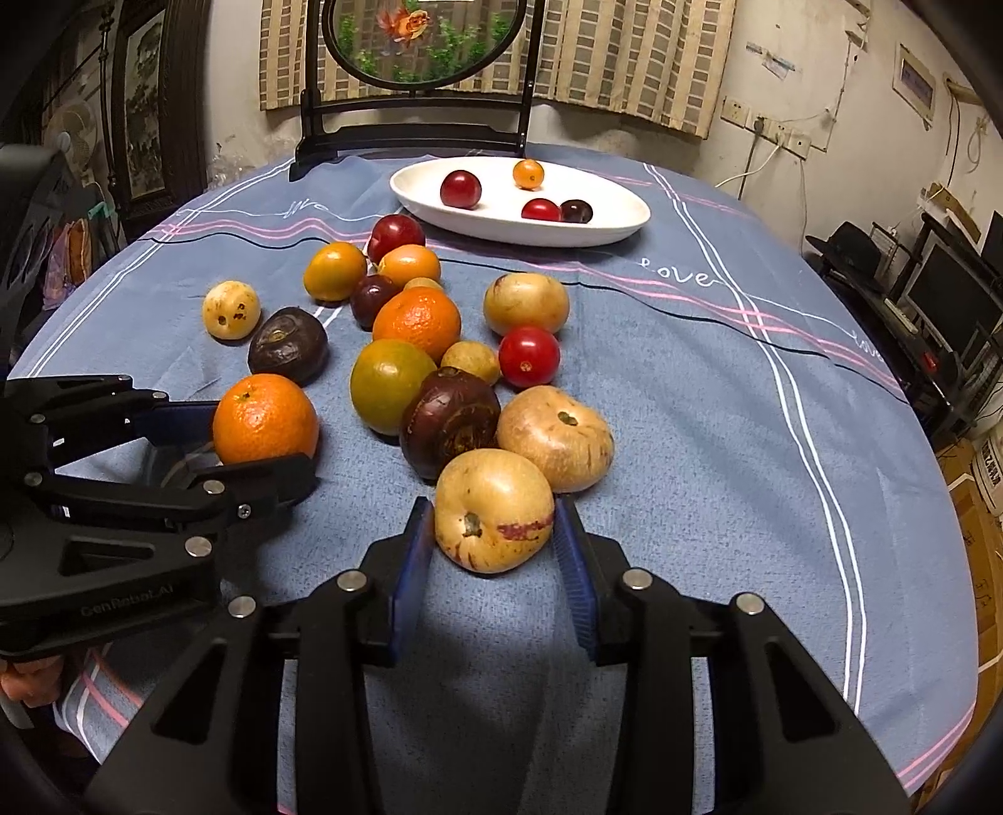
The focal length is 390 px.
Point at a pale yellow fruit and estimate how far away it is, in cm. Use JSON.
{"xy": [231, 310], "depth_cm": 18.2}
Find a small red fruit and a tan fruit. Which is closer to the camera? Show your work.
Small red fruit: at (527, 352), depth ≈ 17.4 cm
Tan fruit: at (493, 499), depth ≈ 11.1 cm
Comparison: 11.1 < 17.4
Answer: tan fruit
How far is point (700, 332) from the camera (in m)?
0.232
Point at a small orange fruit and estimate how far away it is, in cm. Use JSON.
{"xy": [266, 417], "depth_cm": 12.2}
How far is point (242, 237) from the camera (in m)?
0.285
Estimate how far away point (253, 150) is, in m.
1.015
